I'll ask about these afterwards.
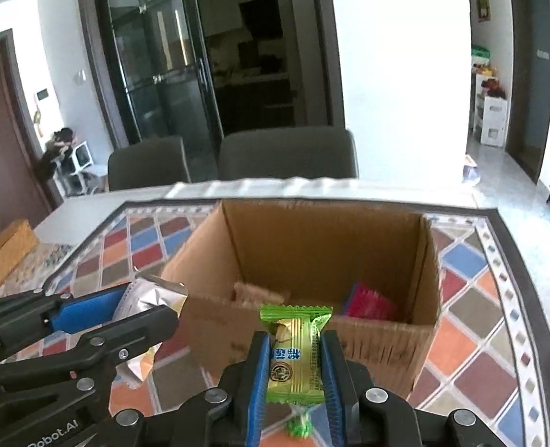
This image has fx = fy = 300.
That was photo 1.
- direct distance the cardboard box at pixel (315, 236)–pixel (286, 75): 10.5 feet
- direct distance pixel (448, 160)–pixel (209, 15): 10.9 feet
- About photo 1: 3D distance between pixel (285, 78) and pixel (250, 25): 2.9 feet
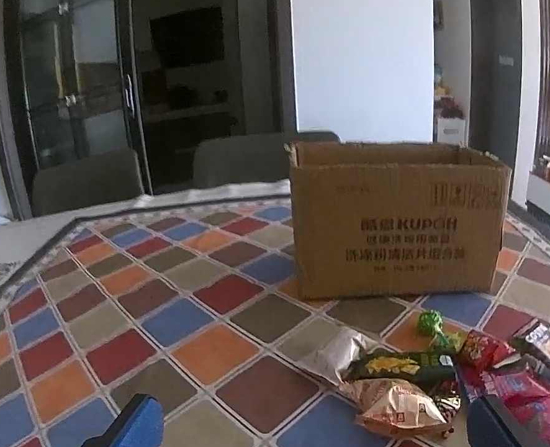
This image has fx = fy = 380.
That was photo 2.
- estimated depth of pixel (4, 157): 5.5 feet
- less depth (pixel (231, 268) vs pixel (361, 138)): Pixel (231, 268)
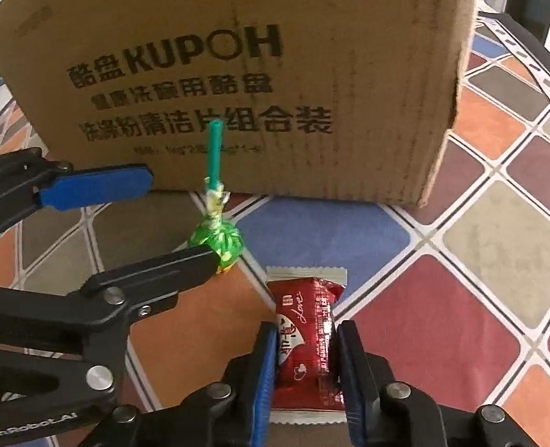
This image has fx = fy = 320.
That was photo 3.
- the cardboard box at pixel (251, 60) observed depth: 0.3 feet
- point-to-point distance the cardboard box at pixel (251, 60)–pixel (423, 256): 0.4 feet
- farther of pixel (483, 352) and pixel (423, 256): Pixel (423, 256)
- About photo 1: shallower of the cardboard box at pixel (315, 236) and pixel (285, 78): The cardboard box at pixel (315, 236)
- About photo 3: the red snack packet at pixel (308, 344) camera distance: 0.3 feet
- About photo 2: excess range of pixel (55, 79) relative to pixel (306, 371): 4.4 feet
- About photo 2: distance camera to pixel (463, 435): 0.7 feet
